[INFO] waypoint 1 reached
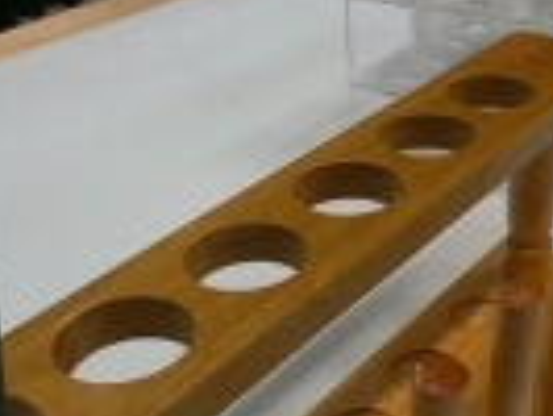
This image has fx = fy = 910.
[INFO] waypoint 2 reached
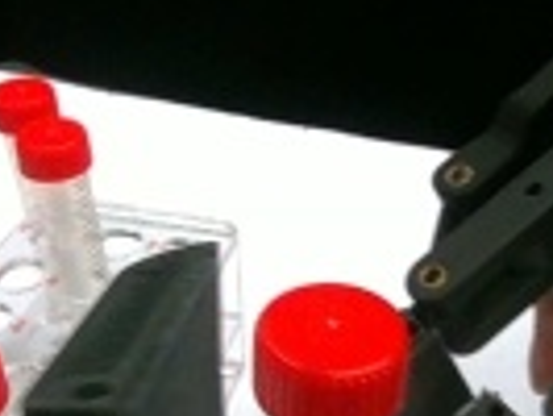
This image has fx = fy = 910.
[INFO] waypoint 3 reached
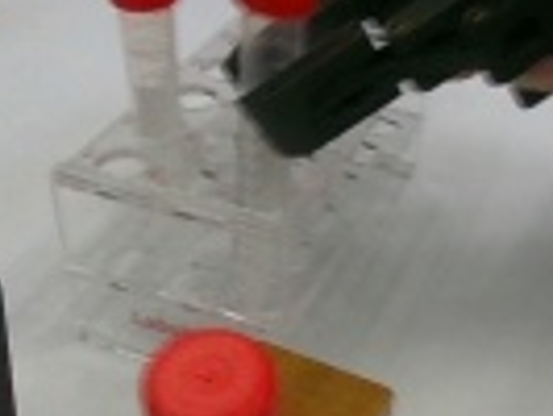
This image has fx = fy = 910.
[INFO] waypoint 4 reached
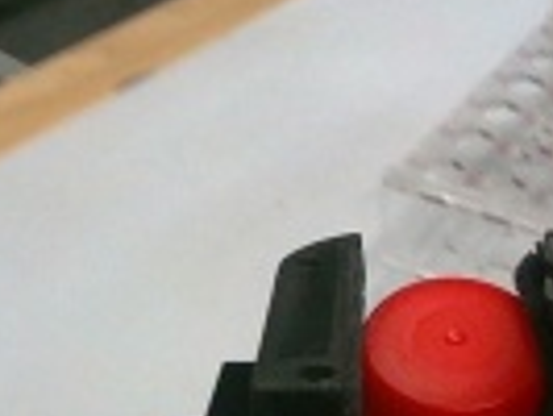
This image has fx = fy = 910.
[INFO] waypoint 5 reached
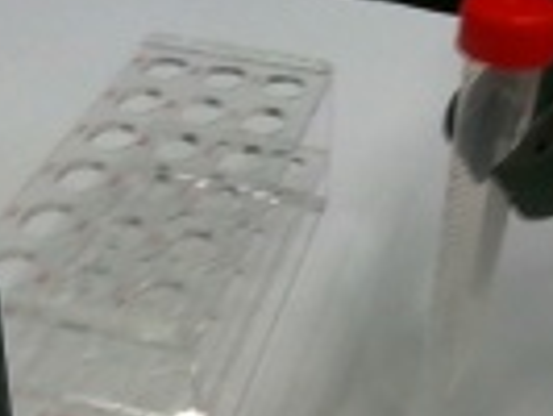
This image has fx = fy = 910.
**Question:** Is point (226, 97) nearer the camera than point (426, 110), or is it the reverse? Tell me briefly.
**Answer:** Point (226, 97).

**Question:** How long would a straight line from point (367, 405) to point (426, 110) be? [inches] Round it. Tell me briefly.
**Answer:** I'd say 8 inches.

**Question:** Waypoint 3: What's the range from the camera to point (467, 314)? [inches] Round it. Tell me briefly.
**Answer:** That's 13 inches.

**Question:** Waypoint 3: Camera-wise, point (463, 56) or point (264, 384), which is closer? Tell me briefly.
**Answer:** Point (264, 384) is the nearer one.

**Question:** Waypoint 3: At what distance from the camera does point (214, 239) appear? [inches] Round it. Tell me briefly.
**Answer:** Depth: 12 inches.

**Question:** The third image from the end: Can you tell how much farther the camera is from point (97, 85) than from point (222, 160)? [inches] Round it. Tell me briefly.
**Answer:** 7 inches farther.

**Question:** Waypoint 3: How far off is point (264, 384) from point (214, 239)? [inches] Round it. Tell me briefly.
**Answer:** That's roughly 7 inches.

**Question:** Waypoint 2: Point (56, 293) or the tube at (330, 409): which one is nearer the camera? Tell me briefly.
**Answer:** The closer one is the tube at (330, 409).

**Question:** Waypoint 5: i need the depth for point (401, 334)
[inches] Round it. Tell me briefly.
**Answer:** Roughly 14 inches from the viewpoint.

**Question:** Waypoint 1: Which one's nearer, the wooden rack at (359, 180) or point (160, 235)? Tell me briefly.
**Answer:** Pretty sure it's the wooden rack at (359, 180).

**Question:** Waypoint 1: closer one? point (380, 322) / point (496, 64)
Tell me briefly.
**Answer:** Point (496, 64) is nearer.

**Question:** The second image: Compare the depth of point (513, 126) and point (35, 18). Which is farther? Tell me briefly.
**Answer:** Point (35, 18) lies farther out.

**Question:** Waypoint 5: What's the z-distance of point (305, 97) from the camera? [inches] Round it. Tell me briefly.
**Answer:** It's 14 inches away.

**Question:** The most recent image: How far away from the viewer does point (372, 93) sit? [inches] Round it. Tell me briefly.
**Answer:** Its depth is about 19 inches.

